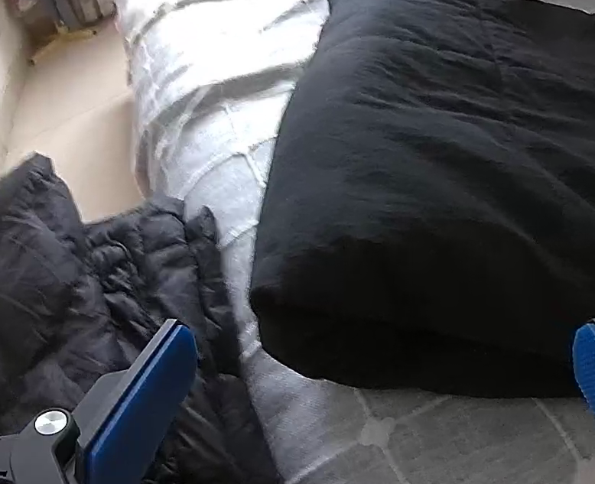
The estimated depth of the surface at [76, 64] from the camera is 63.5 in.
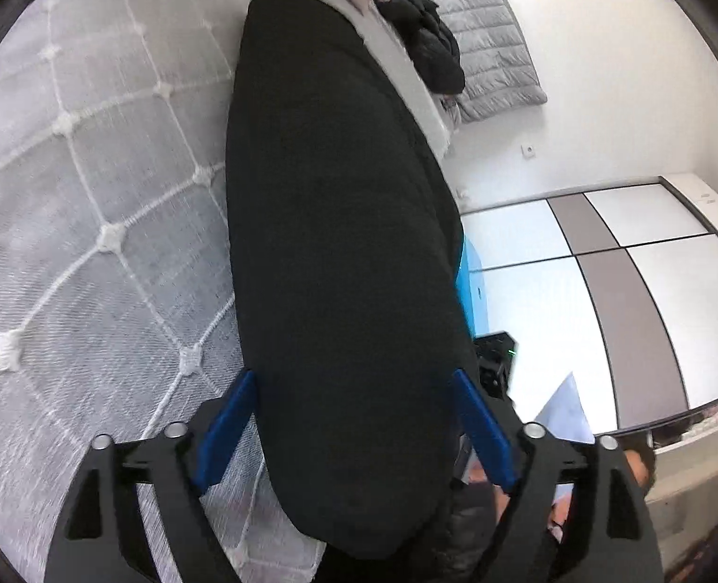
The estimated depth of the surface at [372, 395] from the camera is 4.6 in.
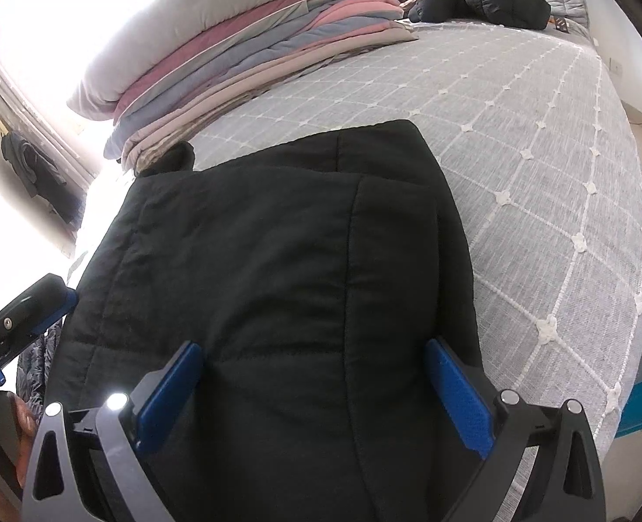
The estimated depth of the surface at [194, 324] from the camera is 4.5 in.
